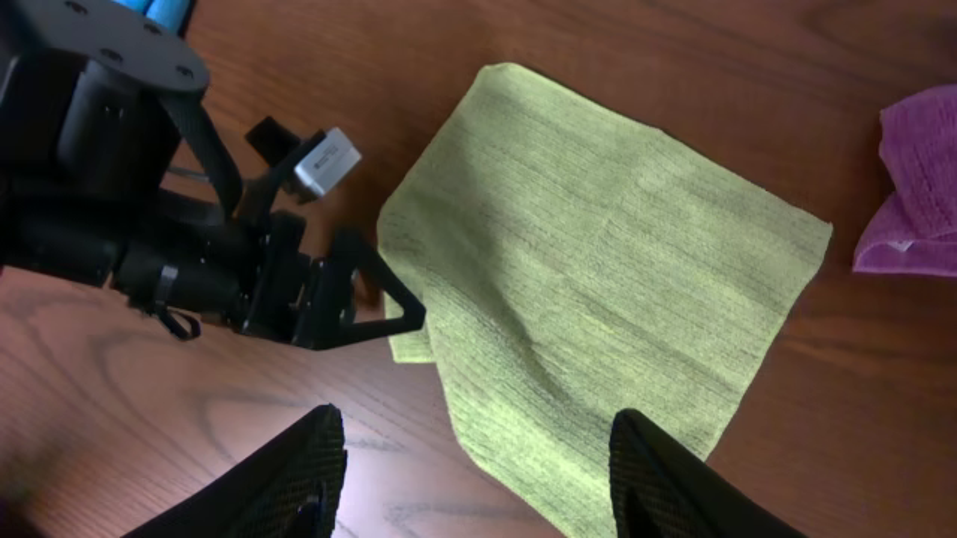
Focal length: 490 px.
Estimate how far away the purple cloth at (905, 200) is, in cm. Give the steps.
True span: about 12.6 cm
Edges: (905, 99), (905, 272)
Apparent span = 272 - 99 = 173 px
Distance from the camera = focal length * true span / apparent span = 490 * 12.6 / 173 = 35.7 cm
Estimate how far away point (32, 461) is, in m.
0.416
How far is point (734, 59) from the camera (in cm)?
38.9
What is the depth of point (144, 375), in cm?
41.4
